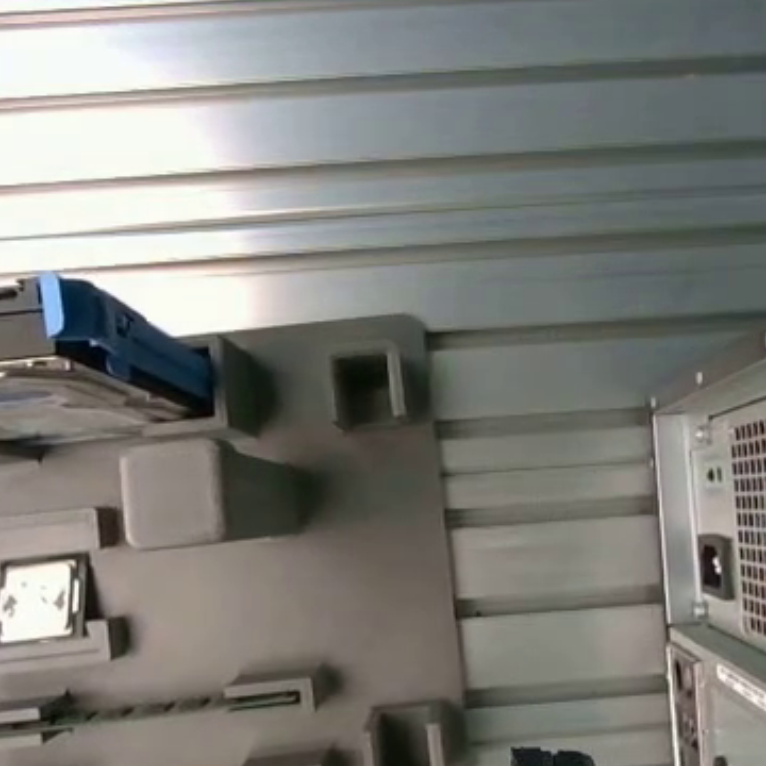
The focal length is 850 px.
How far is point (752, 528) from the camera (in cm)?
29.3
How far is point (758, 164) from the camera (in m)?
0.381
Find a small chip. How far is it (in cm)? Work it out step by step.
Pixel: (37, 594)
Opposite edges: (36, 565), (42, 639)
Span in the image = √((42 - 36)² + (639 - 565)²) = 74 px
Real span ≈ 3.1 cm
Distance from the camera = focal length · real span / span in the image = 850 · 3.1 / 74 = 35.6 cm
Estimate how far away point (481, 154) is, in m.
0.378
